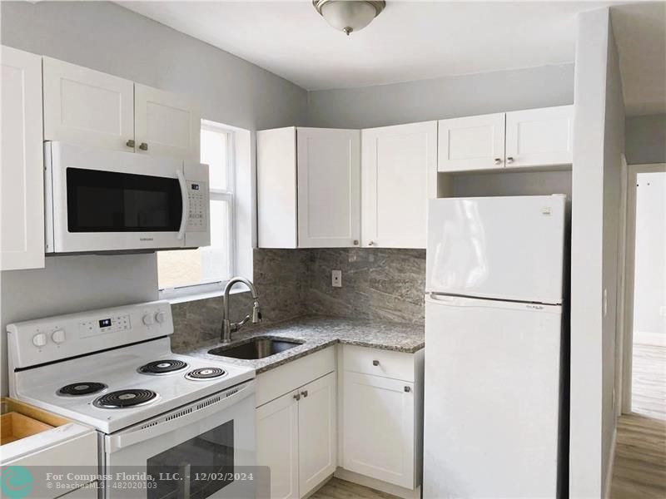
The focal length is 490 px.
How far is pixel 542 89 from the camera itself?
2953 mm

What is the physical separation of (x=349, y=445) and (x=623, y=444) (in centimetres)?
214

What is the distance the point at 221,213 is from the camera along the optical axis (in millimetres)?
3053

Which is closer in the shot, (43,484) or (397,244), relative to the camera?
(43,484)

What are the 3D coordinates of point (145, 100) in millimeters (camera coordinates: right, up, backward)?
(-777, 619, -2023)

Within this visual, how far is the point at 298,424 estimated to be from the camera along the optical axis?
99.1 inches

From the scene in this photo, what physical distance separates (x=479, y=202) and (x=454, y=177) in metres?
0.88

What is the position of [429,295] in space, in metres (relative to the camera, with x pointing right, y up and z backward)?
(0.49, -0.24, -2.50)

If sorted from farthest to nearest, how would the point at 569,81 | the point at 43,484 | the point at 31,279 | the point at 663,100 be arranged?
1. the point at 663,100
2. the point at 569,81
3. the point at 31,279
4. the point at 43,484

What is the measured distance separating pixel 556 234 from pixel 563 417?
86 cm

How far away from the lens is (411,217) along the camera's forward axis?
116 inches

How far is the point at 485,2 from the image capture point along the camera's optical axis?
6.96 feet

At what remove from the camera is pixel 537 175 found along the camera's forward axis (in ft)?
9.78

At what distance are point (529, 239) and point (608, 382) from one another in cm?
107

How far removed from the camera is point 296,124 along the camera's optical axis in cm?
353

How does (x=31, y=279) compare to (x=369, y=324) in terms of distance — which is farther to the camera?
(x=369, y=324)

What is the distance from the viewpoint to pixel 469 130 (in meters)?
2.78

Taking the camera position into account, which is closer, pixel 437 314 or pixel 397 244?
pixel 437 314

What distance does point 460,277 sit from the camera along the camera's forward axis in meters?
2.40

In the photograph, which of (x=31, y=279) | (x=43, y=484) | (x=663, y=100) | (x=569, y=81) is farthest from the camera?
(x=663, y=100)

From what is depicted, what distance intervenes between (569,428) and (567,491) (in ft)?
1.10

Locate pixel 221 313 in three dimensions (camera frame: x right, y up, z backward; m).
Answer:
(-0.65, -0.37, -2.83)

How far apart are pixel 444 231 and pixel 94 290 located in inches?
65.1
